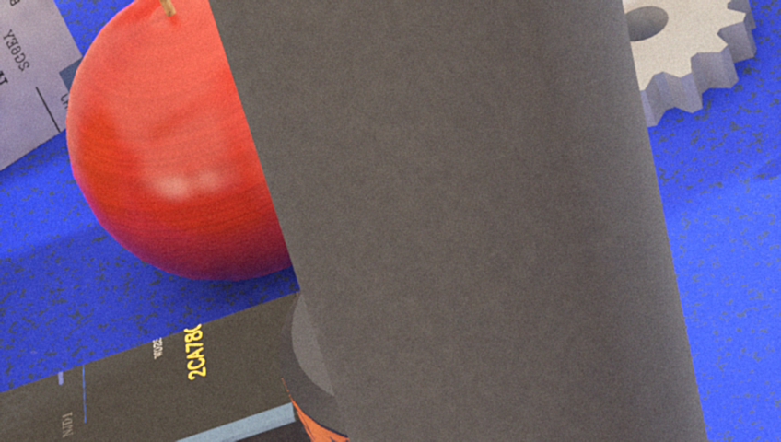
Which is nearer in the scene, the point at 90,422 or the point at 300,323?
the point at 300,323

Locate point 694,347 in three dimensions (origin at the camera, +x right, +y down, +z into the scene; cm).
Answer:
(7.2, 3.0, 61.5)

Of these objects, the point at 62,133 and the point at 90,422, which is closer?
the point at 90,422

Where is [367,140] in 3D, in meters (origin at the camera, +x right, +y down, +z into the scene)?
(-0.003, -0.009, 0.303)

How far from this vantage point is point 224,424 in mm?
595

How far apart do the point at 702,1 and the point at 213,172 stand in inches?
5.78

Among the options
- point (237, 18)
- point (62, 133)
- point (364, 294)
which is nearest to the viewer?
point (237, 18)

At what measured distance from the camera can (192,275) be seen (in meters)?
0.67

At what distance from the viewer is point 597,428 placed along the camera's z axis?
1.105 ft

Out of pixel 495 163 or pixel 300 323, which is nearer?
pixel 495 163

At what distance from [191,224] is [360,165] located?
34.5cm

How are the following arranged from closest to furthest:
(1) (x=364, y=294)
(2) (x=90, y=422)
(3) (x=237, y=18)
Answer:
(3) (x=237, y=18), (1) (x=364, y=294), (2) (x=90, y=422)

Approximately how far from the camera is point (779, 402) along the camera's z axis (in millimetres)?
592

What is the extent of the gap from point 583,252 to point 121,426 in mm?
303

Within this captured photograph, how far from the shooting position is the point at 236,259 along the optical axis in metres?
0.66

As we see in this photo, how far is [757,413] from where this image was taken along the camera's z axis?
1.941ft

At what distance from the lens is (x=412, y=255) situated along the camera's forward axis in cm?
31.4

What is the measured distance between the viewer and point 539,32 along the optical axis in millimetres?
299

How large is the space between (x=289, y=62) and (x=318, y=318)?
0.05 metres

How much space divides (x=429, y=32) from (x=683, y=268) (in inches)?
13.89

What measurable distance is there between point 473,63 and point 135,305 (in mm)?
410

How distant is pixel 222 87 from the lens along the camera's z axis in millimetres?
639

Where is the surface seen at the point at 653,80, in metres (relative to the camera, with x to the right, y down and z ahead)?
(0.069, -0.037, 0.678)
